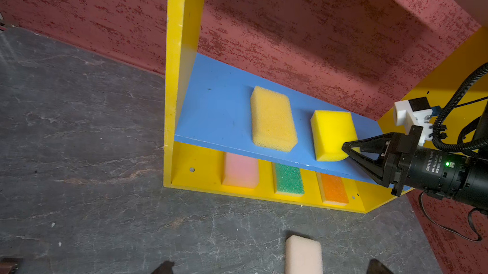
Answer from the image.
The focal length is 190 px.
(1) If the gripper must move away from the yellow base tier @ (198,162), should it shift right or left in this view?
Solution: right
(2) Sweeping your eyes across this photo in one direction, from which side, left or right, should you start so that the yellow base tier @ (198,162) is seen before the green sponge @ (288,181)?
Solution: left
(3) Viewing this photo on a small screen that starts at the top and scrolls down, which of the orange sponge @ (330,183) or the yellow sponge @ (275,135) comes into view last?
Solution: the orange sponge
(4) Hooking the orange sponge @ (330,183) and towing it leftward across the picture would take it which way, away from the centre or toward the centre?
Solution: toward the centre
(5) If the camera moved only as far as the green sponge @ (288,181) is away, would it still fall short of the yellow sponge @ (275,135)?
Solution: no
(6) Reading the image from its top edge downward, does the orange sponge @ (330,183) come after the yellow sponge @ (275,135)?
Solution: yes
